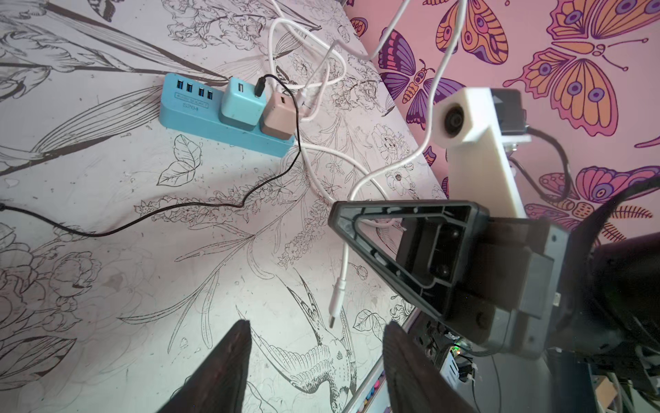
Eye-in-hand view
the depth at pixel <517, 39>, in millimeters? 473
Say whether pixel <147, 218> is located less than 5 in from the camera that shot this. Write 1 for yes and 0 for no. 0
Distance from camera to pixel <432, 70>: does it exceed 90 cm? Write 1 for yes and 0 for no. 0
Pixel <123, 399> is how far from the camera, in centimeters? 17.4
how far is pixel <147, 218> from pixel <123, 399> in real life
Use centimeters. 13.5
